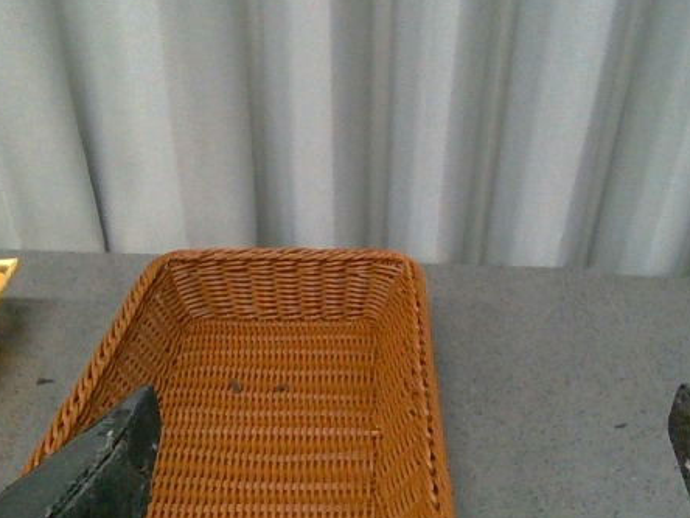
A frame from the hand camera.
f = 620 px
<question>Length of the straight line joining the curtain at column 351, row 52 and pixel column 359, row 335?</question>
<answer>Just about 27.2 centimetres.</answer>
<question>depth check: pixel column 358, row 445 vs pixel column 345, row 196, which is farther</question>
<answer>Pixel column 345, row 196, I'd say.</answer>
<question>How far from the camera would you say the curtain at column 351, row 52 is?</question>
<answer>The curtain at column 351, row 52 sits about 59.9 centimetres away.</answer>
